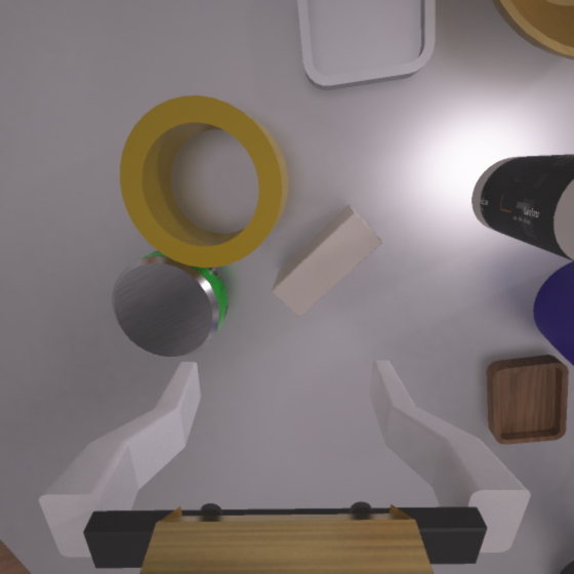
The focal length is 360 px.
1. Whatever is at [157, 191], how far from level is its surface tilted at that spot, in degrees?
90
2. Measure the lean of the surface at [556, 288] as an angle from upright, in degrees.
5
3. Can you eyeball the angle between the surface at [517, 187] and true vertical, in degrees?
0
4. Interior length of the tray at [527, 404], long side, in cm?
7
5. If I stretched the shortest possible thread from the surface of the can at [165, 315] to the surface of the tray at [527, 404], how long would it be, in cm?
22
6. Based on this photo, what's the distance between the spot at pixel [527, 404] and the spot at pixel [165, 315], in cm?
31
